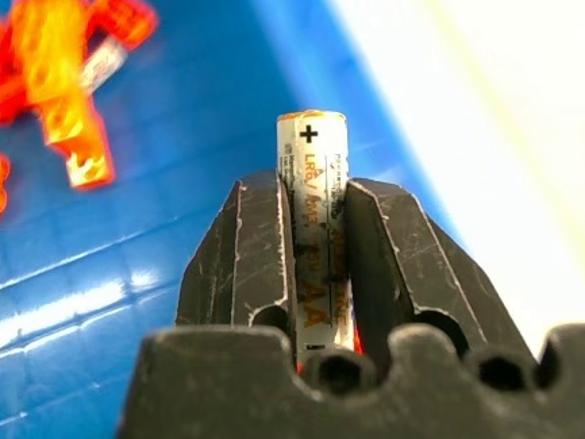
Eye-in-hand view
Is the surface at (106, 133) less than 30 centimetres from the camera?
Yes.

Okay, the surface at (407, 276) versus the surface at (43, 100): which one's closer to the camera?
The surface at (407, 276).

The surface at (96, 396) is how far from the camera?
20.1 centimetres.

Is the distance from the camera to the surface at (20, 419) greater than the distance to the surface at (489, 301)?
Yes.

